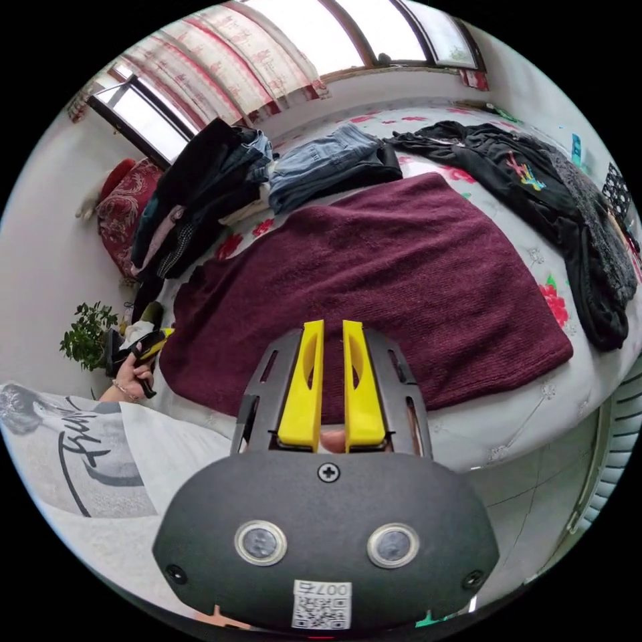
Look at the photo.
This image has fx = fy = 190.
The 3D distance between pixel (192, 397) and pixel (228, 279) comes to 317 millimeters.
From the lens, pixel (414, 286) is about 270 millimeters away.
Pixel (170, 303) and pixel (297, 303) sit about 700 millimeters from each other.
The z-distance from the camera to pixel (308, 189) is 464 millimeters.
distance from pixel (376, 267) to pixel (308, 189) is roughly 366 millimeters
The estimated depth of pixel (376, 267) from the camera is 305 millimeters.
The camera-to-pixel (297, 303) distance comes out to 344 millimeters.
